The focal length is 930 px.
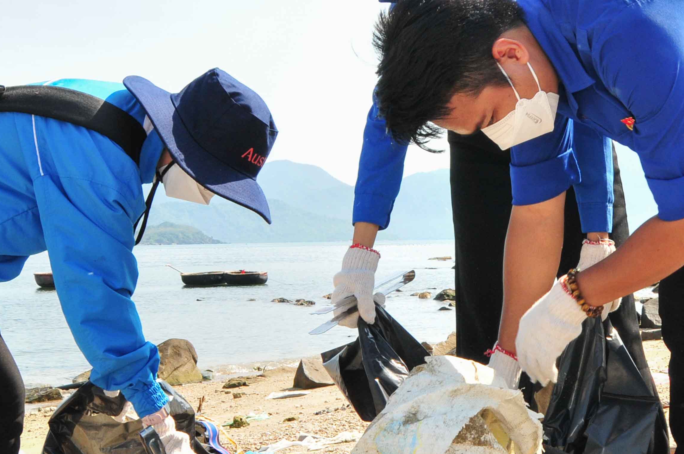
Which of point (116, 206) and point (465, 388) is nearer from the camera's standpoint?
point (465, 388)

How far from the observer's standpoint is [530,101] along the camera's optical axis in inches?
72.6

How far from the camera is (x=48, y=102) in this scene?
2.65m

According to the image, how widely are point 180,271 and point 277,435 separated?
141 feet

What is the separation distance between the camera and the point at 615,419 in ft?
7.10

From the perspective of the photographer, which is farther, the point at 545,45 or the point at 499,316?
the point at 499,316

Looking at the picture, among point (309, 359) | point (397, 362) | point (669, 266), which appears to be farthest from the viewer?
point (309, 359)

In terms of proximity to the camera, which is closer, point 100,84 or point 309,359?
point 100,84

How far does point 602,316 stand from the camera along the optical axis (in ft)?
7.37

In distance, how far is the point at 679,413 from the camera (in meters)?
2.36

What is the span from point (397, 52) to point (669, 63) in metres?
0.50

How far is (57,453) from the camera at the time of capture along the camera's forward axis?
9.44 ft

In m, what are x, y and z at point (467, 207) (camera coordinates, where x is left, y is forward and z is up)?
(-0.36, 2.63, 0.06)

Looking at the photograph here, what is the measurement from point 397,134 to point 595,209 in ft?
3.08

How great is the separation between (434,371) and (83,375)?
32.3 ft

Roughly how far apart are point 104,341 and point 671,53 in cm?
160

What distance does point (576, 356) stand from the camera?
221 centimetres

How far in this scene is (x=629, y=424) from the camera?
7.09ft

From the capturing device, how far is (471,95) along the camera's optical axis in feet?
5.86

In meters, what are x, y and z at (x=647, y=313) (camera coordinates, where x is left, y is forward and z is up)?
(-3.37, 9.89, -0.96)

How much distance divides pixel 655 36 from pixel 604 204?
944 mm

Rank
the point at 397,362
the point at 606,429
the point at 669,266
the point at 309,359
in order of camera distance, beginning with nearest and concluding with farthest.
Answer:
the point at 669,266 < the point at 606,429 < the point at 397,362 < the point at 309,359

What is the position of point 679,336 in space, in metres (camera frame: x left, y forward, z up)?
(-0.88, 2.33, -0.29)
